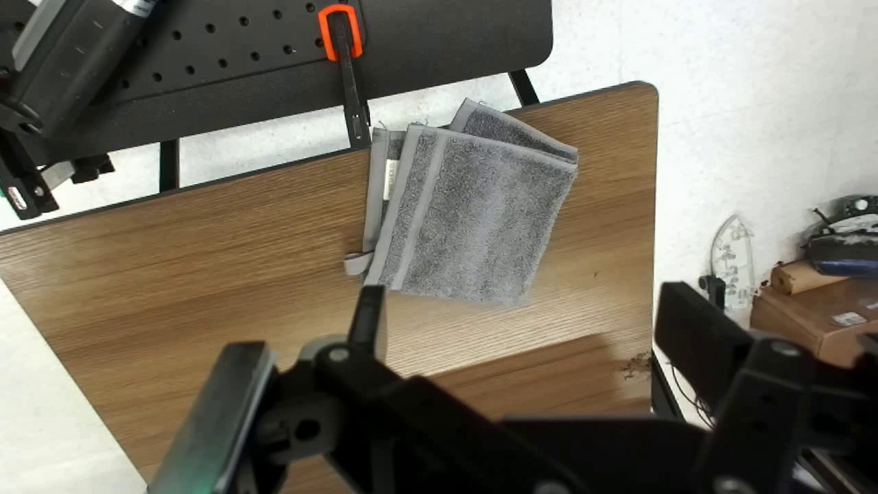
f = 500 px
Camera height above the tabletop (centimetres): 44.4
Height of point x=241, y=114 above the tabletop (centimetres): 0.0
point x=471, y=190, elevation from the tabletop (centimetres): 2.8
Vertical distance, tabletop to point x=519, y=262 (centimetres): 3.6
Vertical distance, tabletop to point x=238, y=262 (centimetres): 0.0
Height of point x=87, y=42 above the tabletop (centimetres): 5.4
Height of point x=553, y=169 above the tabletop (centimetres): 3.2
